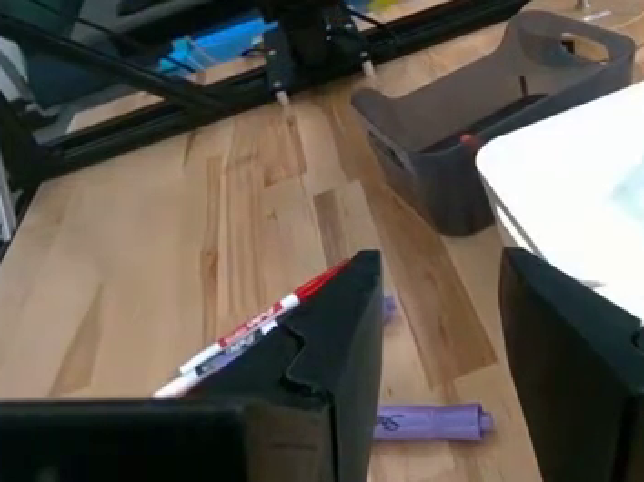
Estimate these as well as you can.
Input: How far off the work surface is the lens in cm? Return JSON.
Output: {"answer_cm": 29.7}
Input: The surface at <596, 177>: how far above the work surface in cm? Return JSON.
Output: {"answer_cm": 2.2}
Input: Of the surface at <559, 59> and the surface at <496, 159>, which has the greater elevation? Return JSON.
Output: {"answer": "surface at <496, 159>"}
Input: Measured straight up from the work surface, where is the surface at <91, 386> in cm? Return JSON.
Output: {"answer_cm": 0.0}
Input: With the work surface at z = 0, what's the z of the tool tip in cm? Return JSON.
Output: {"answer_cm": 21.8}
